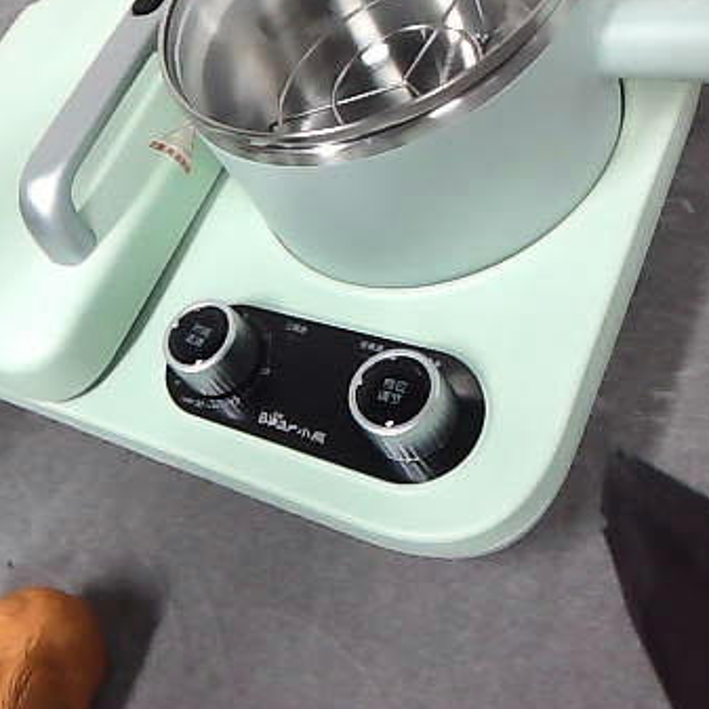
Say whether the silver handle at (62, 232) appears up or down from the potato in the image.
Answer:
up
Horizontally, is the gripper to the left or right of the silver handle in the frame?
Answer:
right
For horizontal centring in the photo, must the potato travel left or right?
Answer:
right
